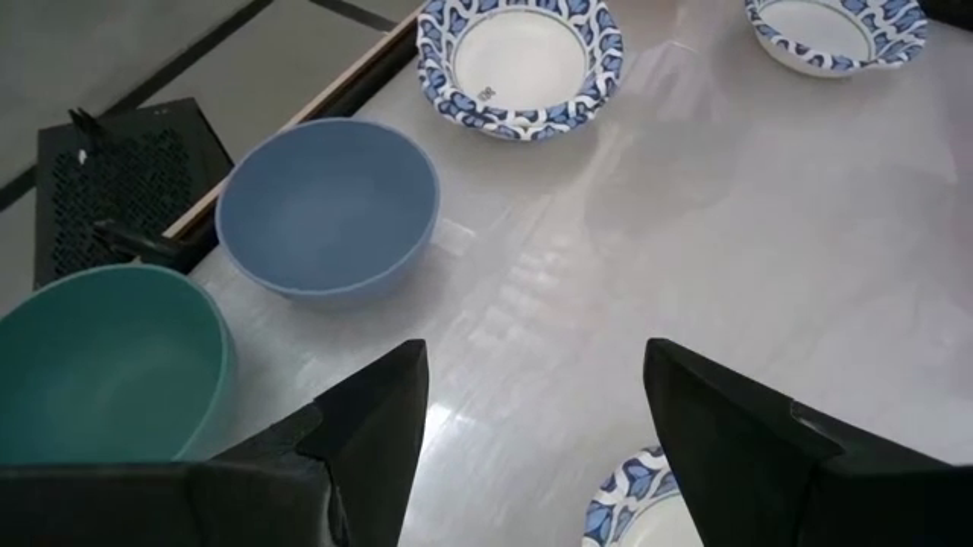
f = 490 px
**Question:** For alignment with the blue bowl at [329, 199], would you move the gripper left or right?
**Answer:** Left

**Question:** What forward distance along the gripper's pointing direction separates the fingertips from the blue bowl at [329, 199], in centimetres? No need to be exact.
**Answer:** 31 centimetres

